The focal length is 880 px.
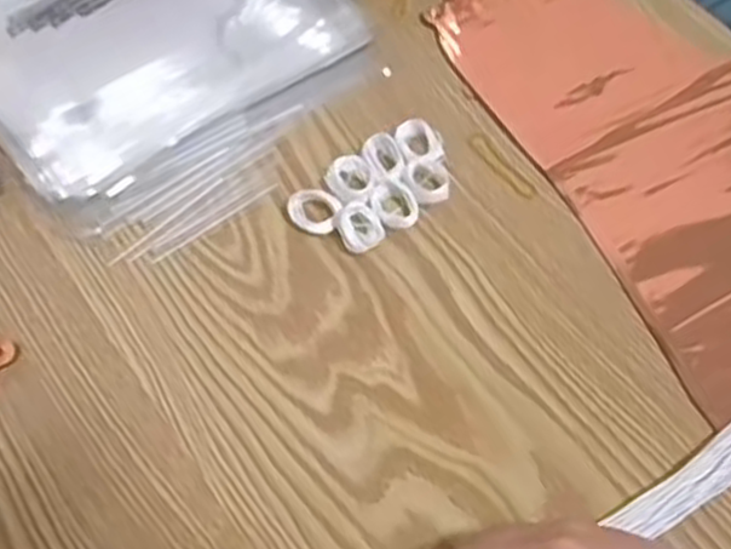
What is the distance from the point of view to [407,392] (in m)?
0.425

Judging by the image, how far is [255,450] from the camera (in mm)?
416

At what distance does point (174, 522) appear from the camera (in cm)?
39.9

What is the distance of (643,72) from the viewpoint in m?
0.522

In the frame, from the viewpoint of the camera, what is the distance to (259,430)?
0.421 meters

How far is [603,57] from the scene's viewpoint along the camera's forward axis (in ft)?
1.753

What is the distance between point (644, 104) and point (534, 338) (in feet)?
0.538

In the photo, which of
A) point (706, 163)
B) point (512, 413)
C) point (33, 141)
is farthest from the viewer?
point (33, 141)

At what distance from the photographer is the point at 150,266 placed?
48.0cm

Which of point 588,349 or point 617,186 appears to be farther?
point 617,186

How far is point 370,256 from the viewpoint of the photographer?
0.472m

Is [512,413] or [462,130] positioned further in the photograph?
[462,130]

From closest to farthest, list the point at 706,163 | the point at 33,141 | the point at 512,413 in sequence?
the point at 512,413 → the point at 706,163 → the point at 33,141

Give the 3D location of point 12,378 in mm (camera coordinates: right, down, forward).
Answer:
(-171, 53, 444)

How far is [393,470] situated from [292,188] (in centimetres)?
17.7

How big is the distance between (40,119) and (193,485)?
0.239 m

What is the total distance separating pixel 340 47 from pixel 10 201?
206 mm

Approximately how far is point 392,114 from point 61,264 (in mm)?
199

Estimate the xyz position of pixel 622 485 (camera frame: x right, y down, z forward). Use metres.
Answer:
(0.119, 0.098, 0.391)

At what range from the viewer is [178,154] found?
1.696 ft

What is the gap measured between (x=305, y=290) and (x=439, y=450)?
0.113 m

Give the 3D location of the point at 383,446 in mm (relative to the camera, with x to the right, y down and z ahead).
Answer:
(9, 82, 410)
